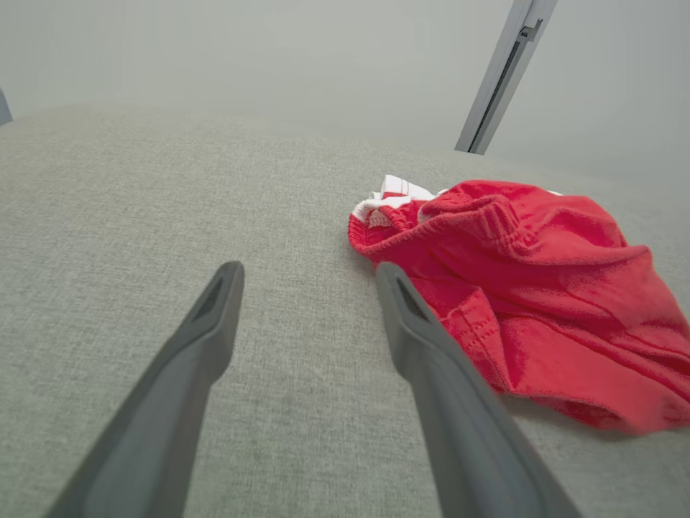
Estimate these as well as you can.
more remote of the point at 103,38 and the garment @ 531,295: The point at 103,38
